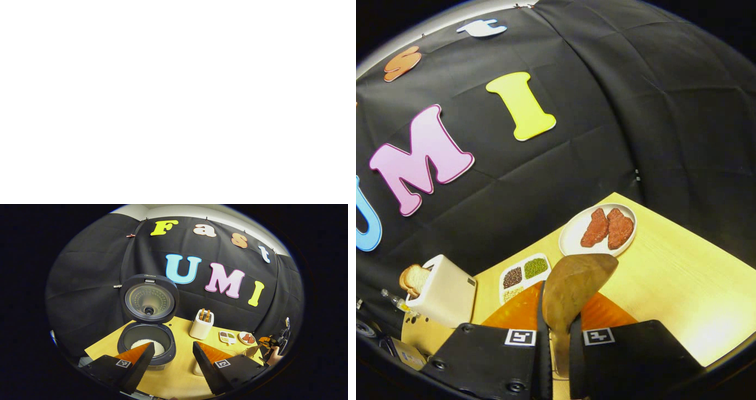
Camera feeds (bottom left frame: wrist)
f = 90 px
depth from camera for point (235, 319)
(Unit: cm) 71.8 cm
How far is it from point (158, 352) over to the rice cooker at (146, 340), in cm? 9.6 cm
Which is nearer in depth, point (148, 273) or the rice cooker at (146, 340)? the rice cooker at (146, 340)
